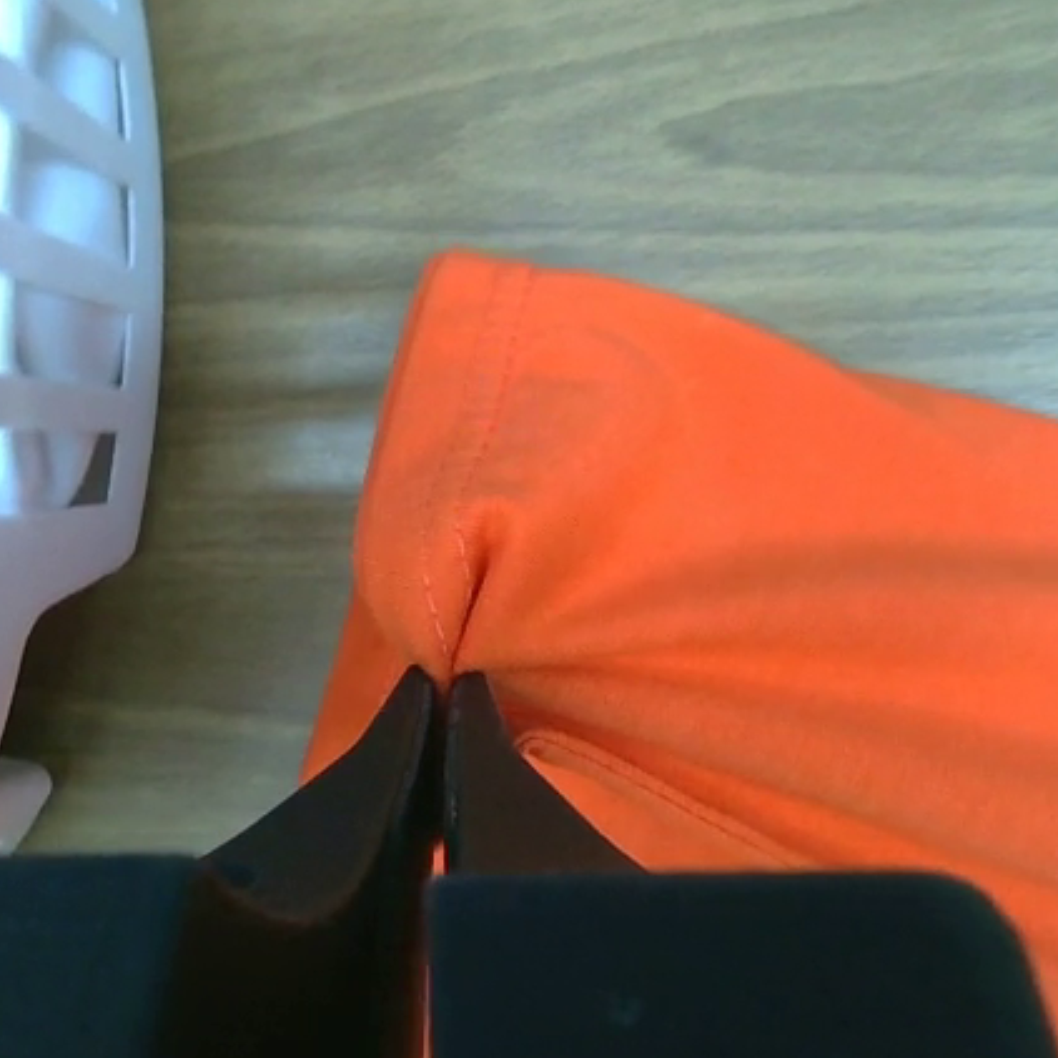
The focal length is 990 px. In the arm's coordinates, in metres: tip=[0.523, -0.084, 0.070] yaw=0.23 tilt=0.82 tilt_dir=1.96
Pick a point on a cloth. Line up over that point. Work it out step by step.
Cloth: at (798, 610)
Where the gripper would land: (473, 664)
Gap right in the picture ≈ 0.056 m
Gap up in the picture ≈ 0.008 m
Picture right, in the arm's axes = (cos(yaw), sin(yaw)) = (cos(0.23), sin(0.23)) = (0.974, 0.228)
Picture up, in the arm's axes = (-sin(yaw), cos(yaw)) = (-0.228, 0.974)
Move = gap right × picture right + gap up × picture up = 0.056 × (0.974, 0.228) + 0.008 × (-0.228, 0.974) = (0.053, 0.021) m
New position = tip + move = (0.523, -0.084) + (0.053, 0.021) = (0.576, -0.063) m
Length of the move = √(0.053² + 0.021²) = 0.057 m
Lined up already (within 0.02 m)? 0.057 ≥ 0.02, so no
